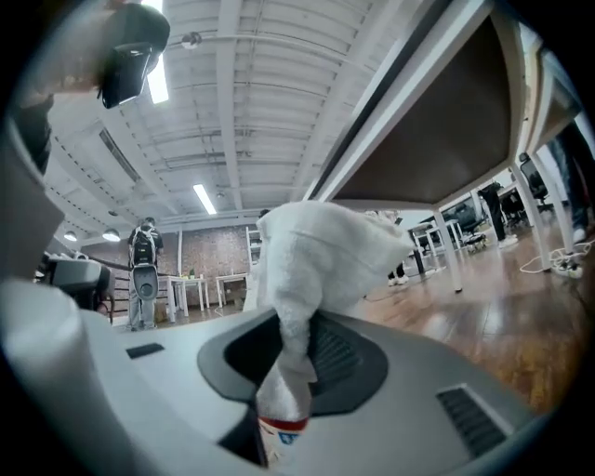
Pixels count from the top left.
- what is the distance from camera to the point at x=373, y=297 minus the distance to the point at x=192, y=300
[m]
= -1.71
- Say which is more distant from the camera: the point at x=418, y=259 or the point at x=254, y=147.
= point at x=254, y=147
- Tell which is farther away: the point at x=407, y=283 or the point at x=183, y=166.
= point at x=183, y=166
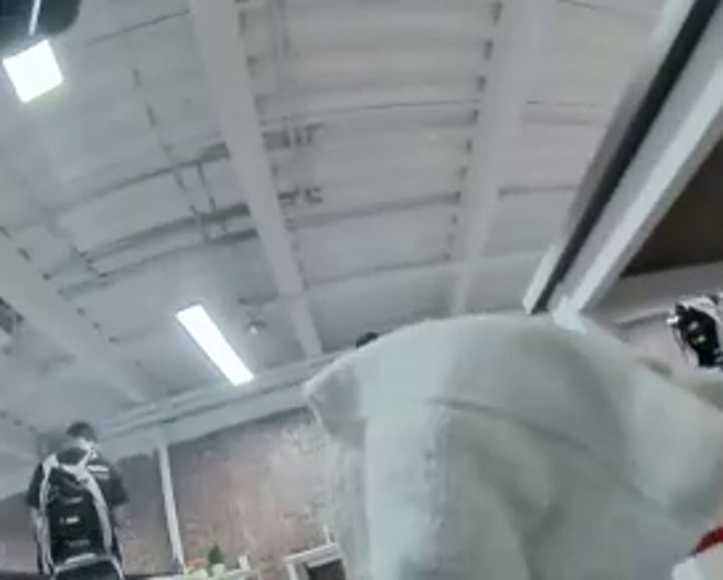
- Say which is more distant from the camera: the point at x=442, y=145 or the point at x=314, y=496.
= point at x=314, y=496
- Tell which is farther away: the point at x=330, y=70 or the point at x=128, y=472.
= point at x=128, y=472
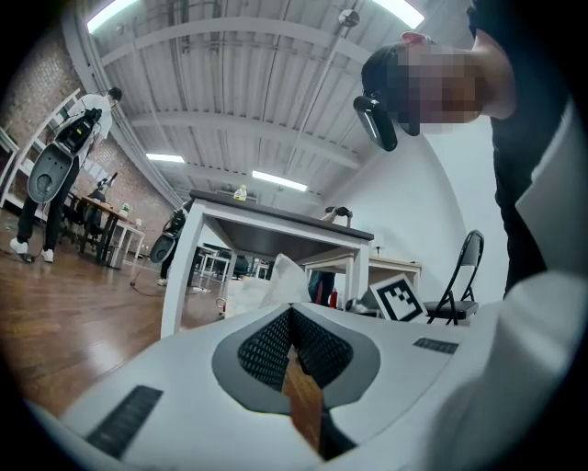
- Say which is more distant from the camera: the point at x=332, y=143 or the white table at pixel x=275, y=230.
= point at x=332, y=143
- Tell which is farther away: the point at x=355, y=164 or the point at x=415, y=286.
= point at x=355, y=164
